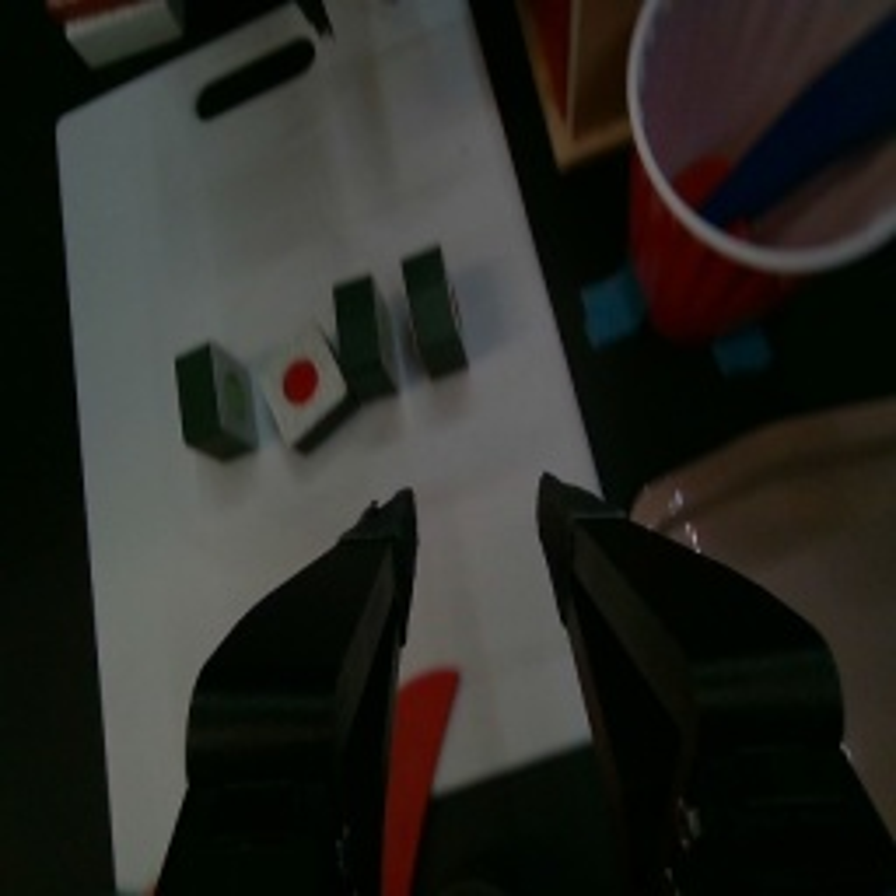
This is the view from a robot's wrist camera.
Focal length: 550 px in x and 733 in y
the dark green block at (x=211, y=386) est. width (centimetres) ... 4
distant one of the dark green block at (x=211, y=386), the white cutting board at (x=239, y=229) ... white cutting board
